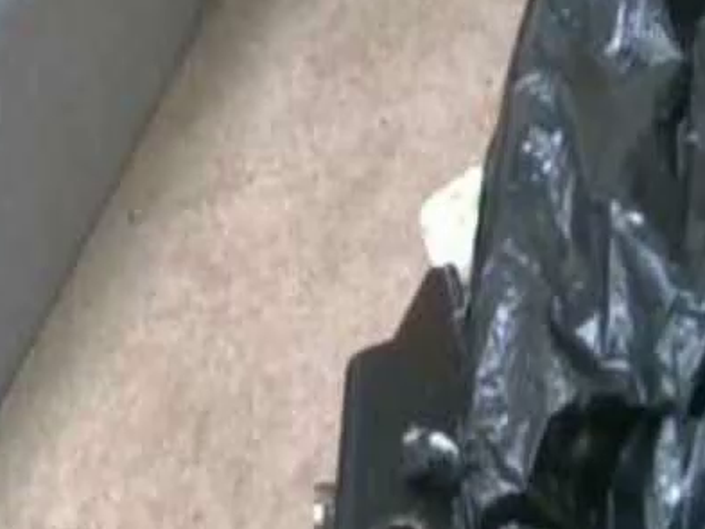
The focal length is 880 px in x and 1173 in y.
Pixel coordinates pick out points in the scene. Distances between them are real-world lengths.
How much is the distance from pixel (67, 409) to pixel (228, 510)? 6 inches
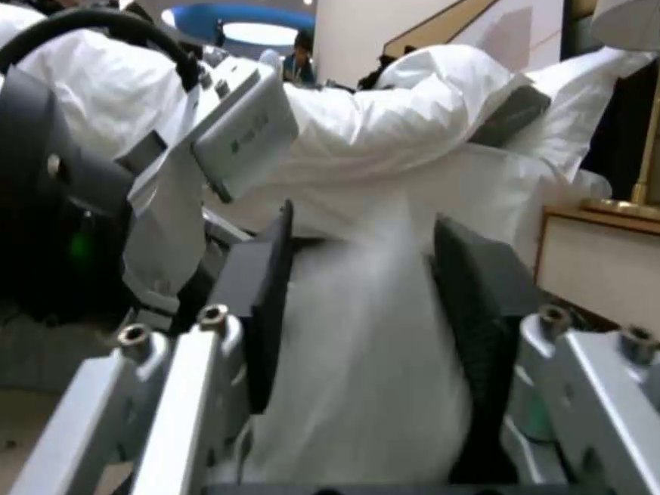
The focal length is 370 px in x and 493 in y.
How much is the distance from pixel (405, 176) to pixel (154, 91)? 19 inches
